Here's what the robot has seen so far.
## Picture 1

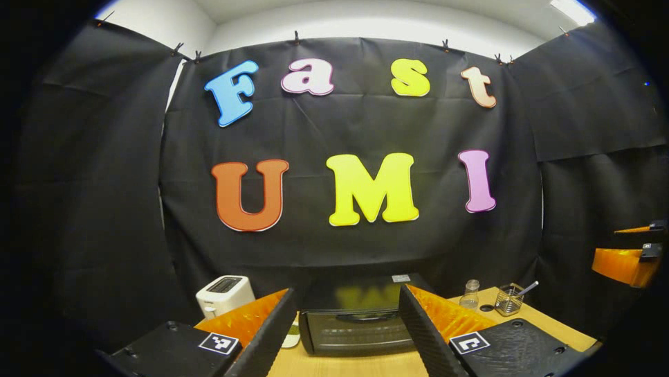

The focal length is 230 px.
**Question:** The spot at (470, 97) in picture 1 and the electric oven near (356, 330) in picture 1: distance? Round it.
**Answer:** Somewhere around 1.14 m.

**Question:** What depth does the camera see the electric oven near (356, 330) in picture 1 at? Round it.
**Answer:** About 0.40 m from the camera.

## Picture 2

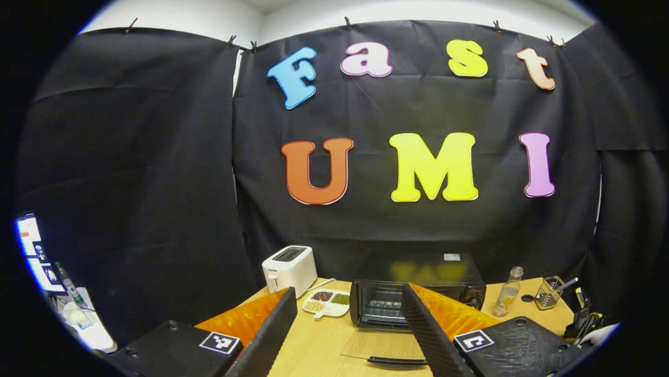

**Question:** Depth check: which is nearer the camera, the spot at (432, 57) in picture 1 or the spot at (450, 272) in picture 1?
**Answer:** The spot at (450, 272) in picture 1 is closer.

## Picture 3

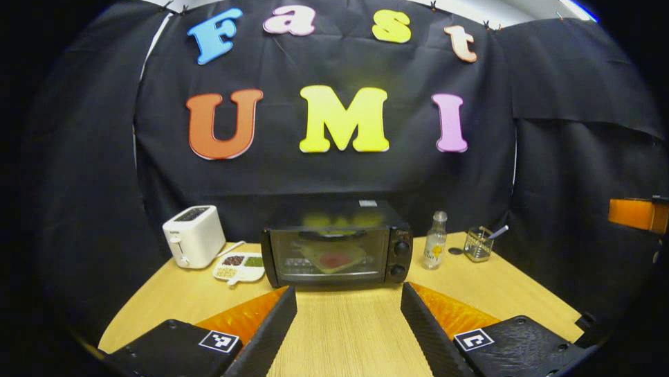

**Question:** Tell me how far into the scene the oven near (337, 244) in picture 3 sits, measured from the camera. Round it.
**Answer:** 0.46 m.

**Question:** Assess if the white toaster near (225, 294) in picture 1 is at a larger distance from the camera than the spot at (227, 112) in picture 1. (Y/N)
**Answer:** N

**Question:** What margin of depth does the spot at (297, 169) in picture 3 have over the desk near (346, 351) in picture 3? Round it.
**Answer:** Roughly 0.49 m farther from the camera.

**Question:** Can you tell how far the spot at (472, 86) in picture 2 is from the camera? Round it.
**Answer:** It's roughly 0.69 m from the lens.

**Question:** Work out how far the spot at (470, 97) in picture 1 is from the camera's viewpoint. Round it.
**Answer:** It's about 0.84 m away.

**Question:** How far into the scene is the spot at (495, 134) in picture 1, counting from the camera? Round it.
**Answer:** Roughly 0.80 m from the viewpoint.

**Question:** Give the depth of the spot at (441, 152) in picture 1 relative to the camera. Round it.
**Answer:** The depth is 0.82 m.

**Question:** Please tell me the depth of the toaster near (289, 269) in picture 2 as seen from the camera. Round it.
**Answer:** Estimated at 0.63 m.

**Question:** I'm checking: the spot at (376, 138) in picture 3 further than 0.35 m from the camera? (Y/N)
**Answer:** Y

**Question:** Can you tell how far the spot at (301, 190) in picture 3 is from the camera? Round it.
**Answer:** 0.79 m or so.

